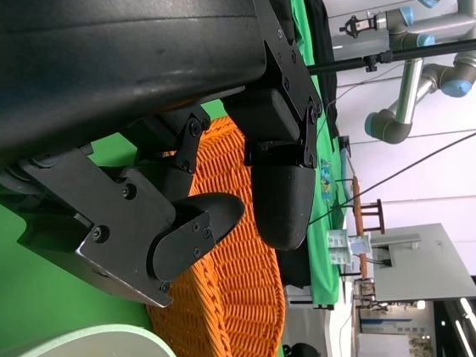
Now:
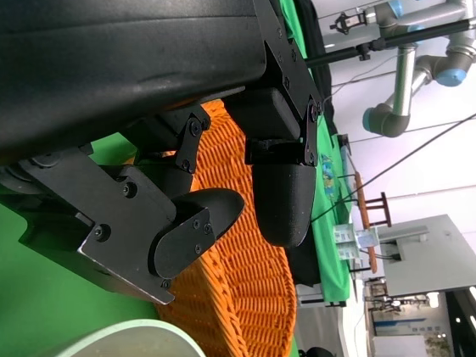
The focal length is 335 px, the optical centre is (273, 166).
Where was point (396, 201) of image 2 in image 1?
[392, 205]
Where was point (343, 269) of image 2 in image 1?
[333, 273]
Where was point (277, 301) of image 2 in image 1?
[266, 310]
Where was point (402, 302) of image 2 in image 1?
[390, 303]
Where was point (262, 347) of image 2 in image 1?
[249, 355]
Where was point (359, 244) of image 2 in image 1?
[351, 250]
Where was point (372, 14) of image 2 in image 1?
[383, 20]
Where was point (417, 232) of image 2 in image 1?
[409, 240]
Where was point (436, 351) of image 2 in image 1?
[419, 352]
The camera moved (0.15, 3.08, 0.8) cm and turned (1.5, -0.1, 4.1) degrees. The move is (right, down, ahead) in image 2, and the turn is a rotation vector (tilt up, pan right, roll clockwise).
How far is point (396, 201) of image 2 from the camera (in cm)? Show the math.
Match in image 1: (392, 205)
Lens distortion: small
Corrected for the turn = (392, 205) rotated by (-1.5, 0.1, -4.1) degrees = (396, 205)
Shift in y = 205 - 201 = 4 px, too small to triangulate
Depth: about 205.5 cm
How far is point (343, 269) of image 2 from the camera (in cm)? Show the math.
Match in image 1: (333, 273)
Lens distortion: small
Corrected for the turn = (333, 273) rotated by (-1.5, 0.1, -4.1) degrees = (342, 278)
Shift in y = 278 - 269 = 9 px, too small to triangulate
Depth: about 100.6 cm
